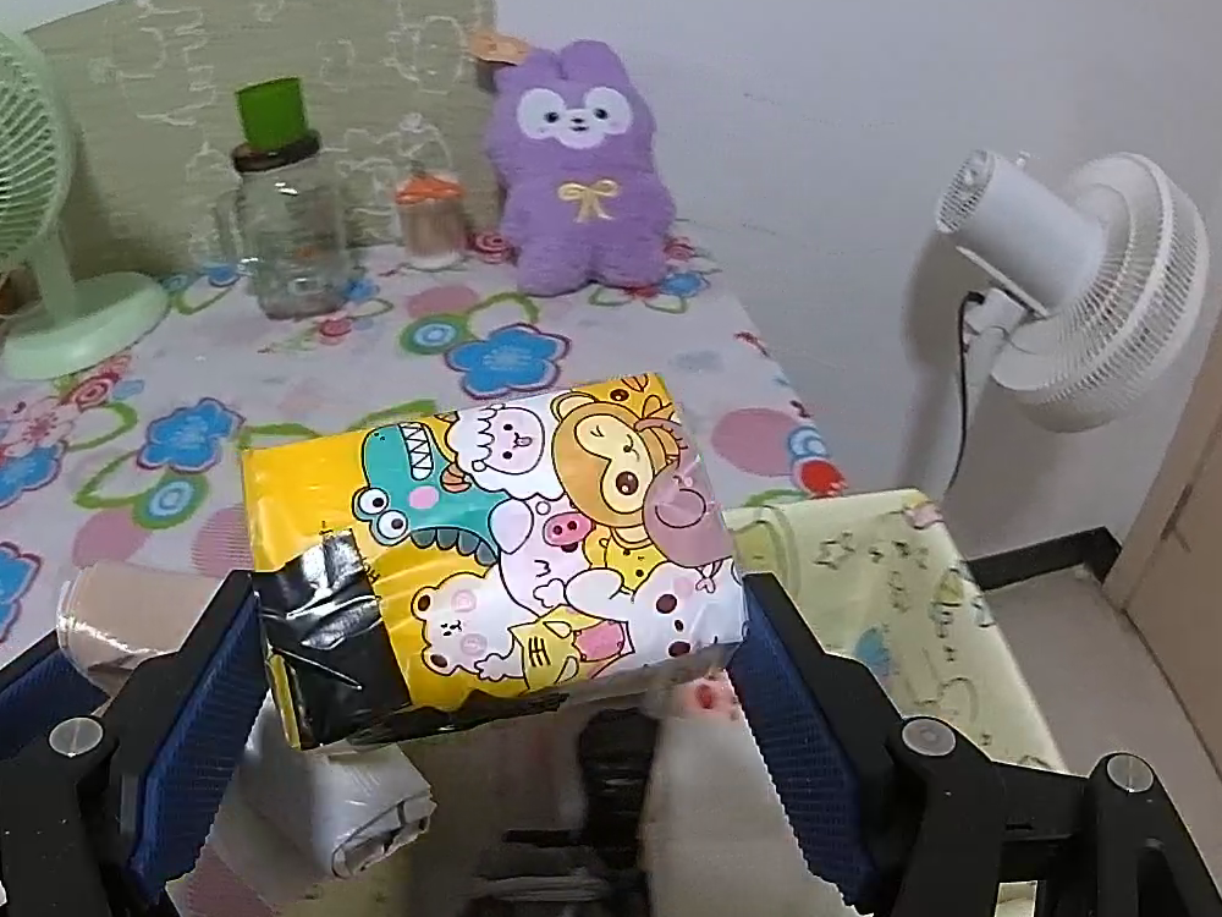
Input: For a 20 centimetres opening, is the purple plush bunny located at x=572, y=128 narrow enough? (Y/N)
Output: Y.
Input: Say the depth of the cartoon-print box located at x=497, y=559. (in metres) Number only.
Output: 0.109
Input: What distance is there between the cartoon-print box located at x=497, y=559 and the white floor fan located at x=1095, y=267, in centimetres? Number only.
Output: 68.5
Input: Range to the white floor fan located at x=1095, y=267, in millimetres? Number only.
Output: 516
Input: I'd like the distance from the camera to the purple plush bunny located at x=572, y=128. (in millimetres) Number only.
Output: 560
